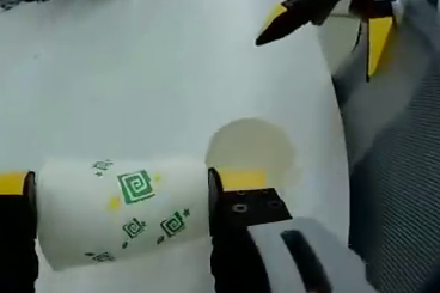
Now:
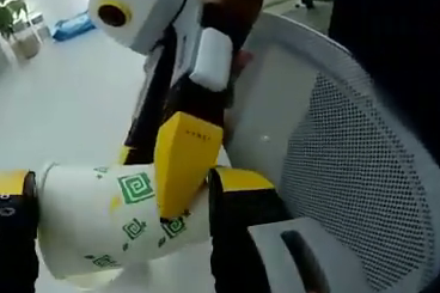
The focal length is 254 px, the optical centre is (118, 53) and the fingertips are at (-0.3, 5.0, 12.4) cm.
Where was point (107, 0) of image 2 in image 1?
out of view
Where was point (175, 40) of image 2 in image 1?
out of view
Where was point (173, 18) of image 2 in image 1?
out of view
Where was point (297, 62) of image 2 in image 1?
[416, 46]
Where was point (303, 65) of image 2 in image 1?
[420, 50]
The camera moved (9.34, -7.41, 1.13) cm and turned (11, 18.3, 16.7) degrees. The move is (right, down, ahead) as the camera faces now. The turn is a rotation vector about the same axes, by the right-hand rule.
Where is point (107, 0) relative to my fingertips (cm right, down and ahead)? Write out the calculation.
Match in image 1: out of view, so can't triangulate
Depth ≈ 18.3 cm
Right of the camera = (x - centre x) * depth / focal length = (107 - 118) * 18.3 / 254 = -0.8 cm
Down from the camera = (y - centre y) * depth / focal length = (0 - 53) * 18.3 / 254 = -3.8 cm
Offset = (right, down, depth) - fingertips = (-0.8, -3.8, 18.3) - (-0.3, 5.0, 12.4) = (-0.5, -8.8, 5.9) cm
Is that point where the fingertips would close? no
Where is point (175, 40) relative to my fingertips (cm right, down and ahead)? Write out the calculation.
Match in image 1: out of view, so can't triangulate
Depth ≈ 19.6 cm
Right of the camera = (x - centre x) * depth / focal length = (175 - 118) * 19.6 / 254 = 4.4 cm
Down from the camera = (y - centre y) * depth / focal length = (40 - 53) * 19.6 / 254 = -1.0 cm
Offset = (right, down, depth) - fingertips = (4.4, -1.0, 19.6) - (-0.3, 5.0, 12.4) = (4.7, -6.0, 7.2) cm
Is that point where the fingertips would close? no
